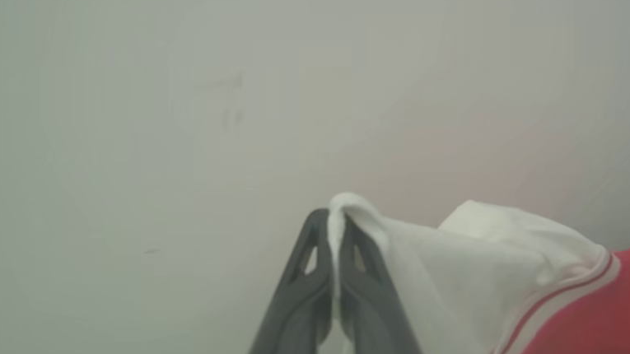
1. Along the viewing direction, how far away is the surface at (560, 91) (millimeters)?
398mm
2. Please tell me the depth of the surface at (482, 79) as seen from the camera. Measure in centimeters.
38.1cm
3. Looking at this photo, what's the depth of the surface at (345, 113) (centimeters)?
37.0cm
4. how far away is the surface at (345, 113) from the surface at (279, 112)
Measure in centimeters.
5.9cm
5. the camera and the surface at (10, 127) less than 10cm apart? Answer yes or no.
no
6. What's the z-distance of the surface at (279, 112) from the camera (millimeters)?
361mm
